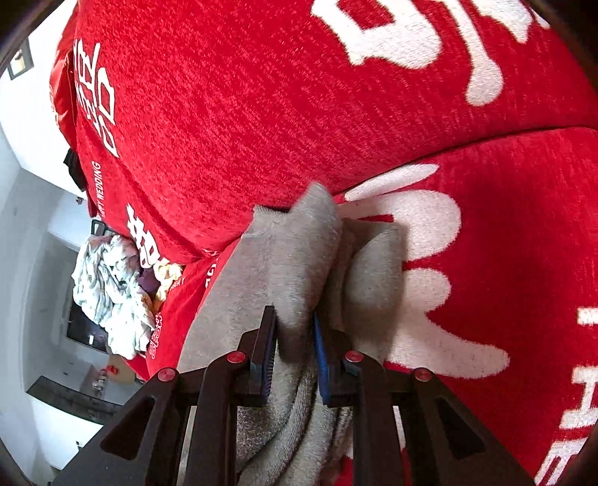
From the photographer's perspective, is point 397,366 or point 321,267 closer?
point 397,366

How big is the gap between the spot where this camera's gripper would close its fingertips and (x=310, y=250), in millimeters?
42

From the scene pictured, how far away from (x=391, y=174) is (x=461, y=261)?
10.9 centimetres

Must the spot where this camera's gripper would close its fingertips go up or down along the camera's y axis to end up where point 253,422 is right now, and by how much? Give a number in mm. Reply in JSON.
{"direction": "down", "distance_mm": 65}

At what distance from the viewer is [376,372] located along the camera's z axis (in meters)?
0.069

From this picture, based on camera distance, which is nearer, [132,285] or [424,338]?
[424,338]

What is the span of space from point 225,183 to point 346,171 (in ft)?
0.413

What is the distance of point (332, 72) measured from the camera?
0.326 ft

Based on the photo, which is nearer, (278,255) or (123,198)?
(278,255)

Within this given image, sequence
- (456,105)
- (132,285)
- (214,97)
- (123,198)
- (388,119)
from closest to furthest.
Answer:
(456,105)
(388,119)
(214,97)
(123,198)
(132,285)

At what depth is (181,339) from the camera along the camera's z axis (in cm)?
49.6

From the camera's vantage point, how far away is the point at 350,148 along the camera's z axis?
153 millimetres

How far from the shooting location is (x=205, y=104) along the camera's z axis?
0.147 m

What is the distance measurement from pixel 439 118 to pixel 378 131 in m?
0.044

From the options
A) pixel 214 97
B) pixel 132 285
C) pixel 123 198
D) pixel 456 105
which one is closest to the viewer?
pixel 456 105

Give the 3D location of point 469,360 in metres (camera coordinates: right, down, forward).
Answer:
(0.086, 0.052, 0.079)

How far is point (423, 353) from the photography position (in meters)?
0.101

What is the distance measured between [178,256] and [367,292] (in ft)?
1.804

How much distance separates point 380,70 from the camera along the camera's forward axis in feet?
0.289

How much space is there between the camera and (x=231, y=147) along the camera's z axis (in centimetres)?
18.0

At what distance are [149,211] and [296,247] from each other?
0.416m

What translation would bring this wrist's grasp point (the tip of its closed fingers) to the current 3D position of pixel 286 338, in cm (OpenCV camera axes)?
(-0.5, 0.9, -0.9)

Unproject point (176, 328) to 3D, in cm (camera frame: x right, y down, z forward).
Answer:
(-30.8, 19.4, 53.1)

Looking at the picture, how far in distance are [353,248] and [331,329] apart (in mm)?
67

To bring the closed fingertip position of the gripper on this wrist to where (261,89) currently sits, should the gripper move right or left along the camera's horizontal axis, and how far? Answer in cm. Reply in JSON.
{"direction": "left", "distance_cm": 2.2}

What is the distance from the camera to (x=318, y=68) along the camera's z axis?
0.099 metres

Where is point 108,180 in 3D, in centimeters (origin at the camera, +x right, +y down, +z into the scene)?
(-53.5, -21.5, 47.9)
